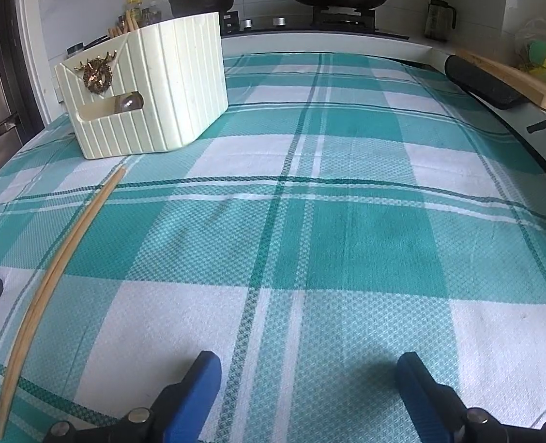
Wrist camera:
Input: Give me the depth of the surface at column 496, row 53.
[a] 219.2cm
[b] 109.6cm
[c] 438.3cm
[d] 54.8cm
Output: d
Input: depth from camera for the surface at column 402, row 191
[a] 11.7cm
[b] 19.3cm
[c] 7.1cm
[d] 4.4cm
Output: b
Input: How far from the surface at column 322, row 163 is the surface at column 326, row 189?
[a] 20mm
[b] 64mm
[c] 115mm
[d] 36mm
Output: d
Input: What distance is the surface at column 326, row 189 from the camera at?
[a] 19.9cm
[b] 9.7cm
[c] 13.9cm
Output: a
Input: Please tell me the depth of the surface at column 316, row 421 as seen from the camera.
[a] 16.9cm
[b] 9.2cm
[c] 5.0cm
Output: b
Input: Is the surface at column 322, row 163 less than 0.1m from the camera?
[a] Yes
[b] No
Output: b
